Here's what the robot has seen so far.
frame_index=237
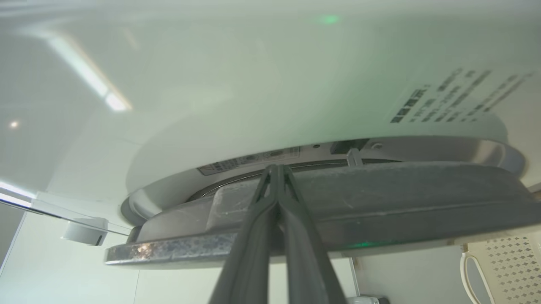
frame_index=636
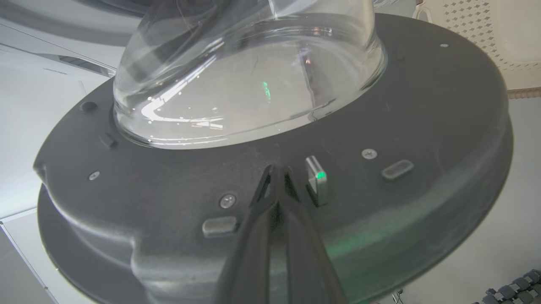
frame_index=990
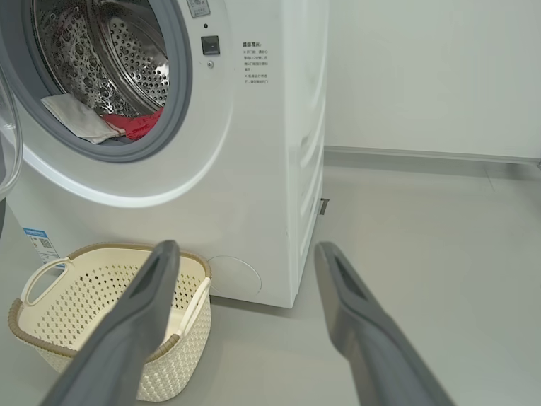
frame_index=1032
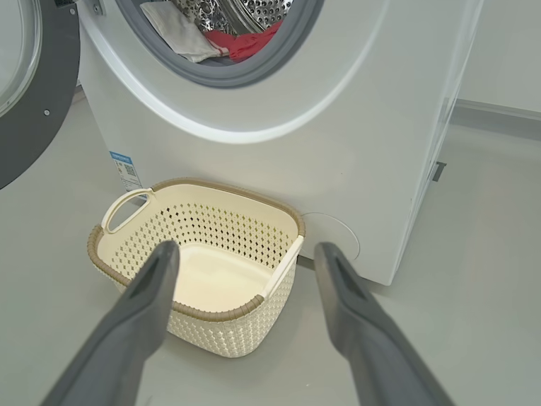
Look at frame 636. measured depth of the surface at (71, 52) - 257 millimeters
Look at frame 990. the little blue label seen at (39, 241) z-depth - 675 millimeters
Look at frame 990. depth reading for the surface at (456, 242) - 762 millimeters
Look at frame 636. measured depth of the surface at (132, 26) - 267 millimeters
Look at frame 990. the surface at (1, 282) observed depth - 732 millimeters
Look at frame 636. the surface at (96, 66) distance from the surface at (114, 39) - 71 millimeters
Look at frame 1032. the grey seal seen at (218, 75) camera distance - 494 millimeters
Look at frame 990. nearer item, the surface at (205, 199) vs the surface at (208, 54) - the surface at (208, 54)
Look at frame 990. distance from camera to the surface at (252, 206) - 510 millimeters
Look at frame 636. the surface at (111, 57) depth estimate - 304 millimeters
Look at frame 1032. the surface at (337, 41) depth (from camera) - 400 millimeters
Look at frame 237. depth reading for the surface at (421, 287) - 648 millimeters
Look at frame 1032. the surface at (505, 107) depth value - 889 millimeters
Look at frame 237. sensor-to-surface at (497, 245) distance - 337 millimeters
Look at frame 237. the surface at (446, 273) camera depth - 550 millimeters
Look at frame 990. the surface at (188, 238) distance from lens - 570 millimeters
